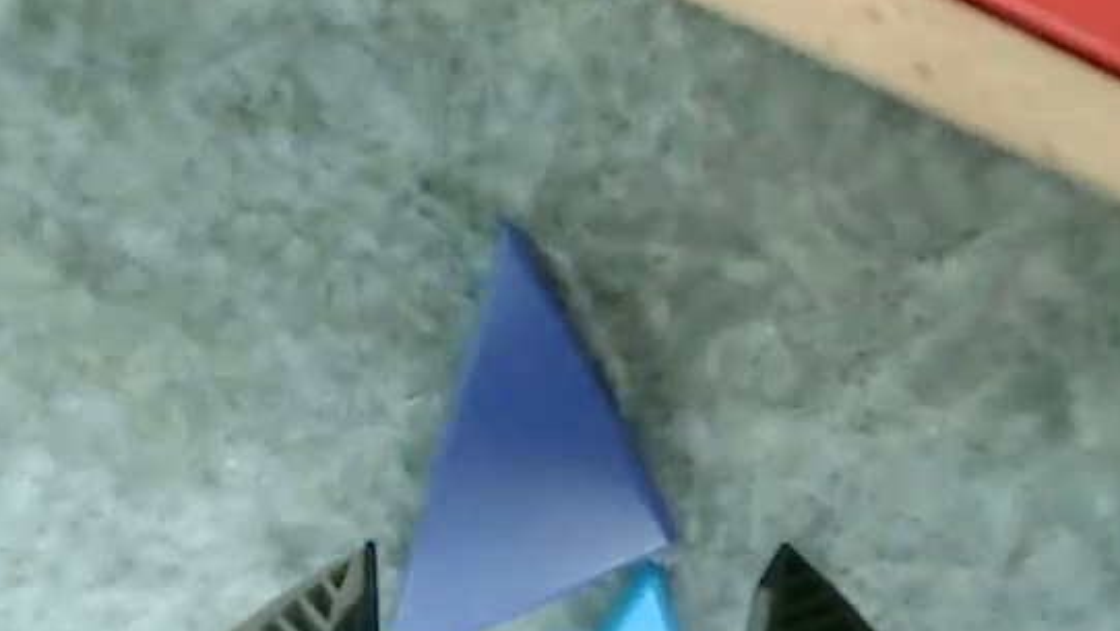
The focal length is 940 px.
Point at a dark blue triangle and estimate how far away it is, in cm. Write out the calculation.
Position in the image: (542, 501)
Edges: (440, 444), (663, 507)
Apparent span = √((663 − 440)² + (507 − 444)²) = 232 px
Actual span ≈ 3.2 cm
Distance = focal length × actual span / apparent span = 940 × 3.2 / 232 = 13.0 cm
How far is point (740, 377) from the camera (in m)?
0.127
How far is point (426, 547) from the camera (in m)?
0.133
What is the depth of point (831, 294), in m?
0.123
